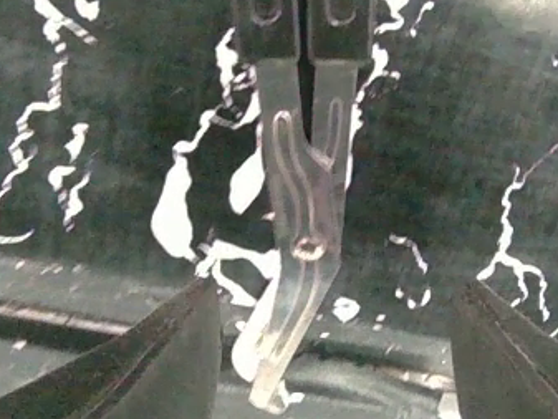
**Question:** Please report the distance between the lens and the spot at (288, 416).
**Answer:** 20.7 cm

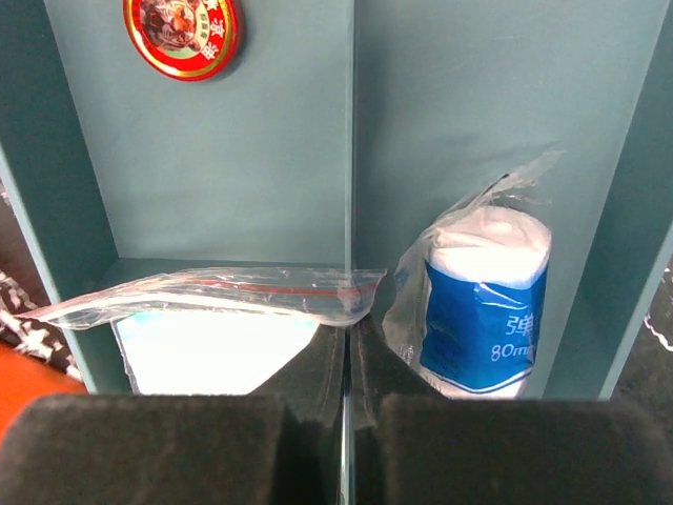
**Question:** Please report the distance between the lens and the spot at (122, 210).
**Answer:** 14.7 cm

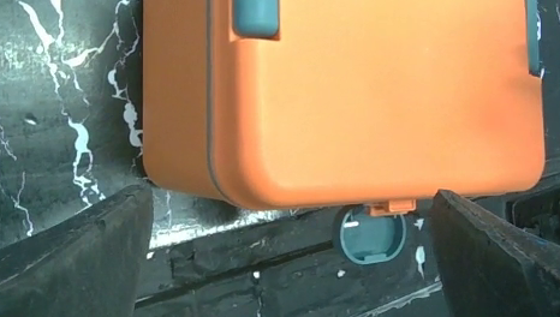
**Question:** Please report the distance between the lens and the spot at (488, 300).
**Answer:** 10.5 cm

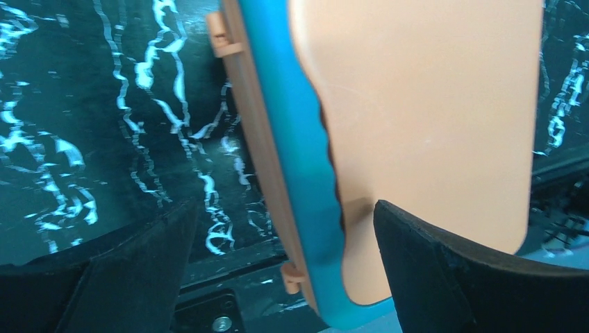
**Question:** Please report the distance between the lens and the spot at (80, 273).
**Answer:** 6.6 cm

